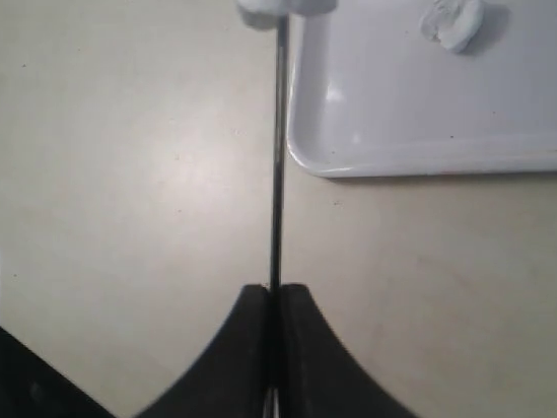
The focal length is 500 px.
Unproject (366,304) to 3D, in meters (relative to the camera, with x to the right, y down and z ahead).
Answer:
(0.043, 0.047, 0.249)

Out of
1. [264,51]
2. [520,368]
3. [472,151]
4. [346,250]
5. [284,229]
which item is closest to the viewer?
[520,368]

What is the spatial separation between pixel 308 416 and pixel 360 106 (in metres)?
0.225

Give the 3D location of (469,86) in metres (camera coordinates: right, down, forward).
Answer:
(0.092, -0.059, 0.241)

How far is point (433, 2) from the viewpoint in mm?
259

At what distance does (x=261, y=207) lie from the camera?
298mm

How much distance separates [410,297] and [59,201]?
0.997ft

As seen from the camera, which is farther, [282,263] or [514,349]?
[282,263]

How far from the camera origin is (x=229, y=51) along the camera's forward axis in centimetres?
34.1

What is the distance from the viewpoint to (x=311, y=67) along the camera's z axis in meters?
0.293

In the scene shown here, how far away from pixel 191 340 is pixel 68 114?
0.245 m

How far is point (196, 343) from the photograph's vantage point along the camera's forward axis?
0.995ft

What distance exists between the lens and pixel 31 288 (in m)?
0.408

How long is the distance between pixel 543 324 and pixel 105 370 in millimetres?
268

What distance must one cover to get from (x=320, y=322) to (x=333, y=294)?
0.164m

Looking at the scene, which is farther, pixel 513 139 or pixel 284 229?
pixel 284 229

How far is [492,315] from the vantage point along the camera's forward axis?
217 millimetres

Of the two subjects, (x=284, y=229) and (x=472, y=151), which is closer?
(x=472, y=151)

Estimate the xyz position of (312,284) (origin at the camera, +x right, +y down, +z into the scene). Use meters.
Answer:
(0.018, 0.040, 0.268)

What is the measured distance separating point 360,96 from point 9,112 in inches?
15.09

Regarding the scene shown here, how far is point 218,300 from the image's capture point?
0.301 meters

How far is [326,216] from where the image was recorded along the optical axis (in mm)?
271

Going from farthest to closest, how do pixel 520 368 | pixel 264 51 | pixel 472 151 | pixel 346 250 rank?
pixel 264 51 → pixel 346 250 → pixel 472 151 → pixel 520 368
